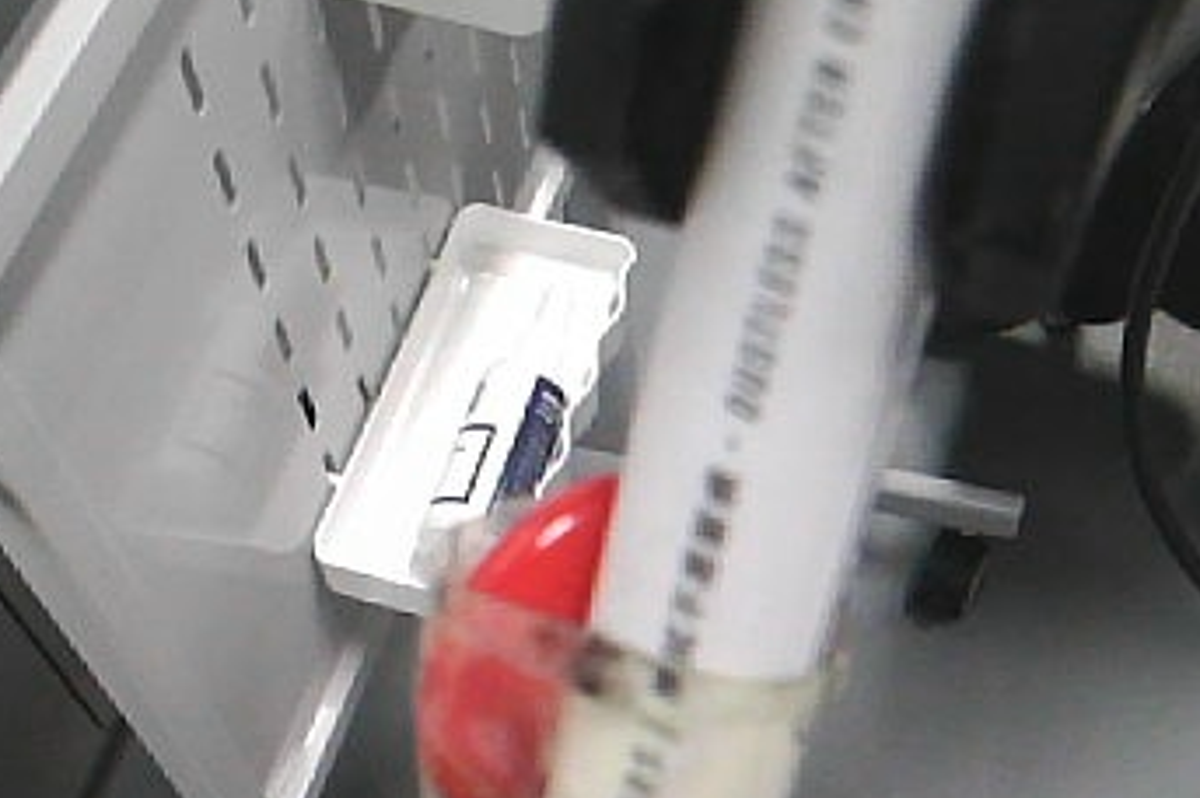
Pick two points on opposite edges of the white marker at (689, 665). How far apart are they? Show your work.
Physical size ≈ 1.2 cm
Edges: (605, 643), (811, 699)
Size in pixels = sqrt((811 - 605)^2 + (699 - 643)^2) = 213 px
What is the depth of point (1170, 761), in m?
1.185
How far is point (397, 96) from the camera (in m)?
0.678
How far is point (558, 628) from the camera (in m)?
0.091
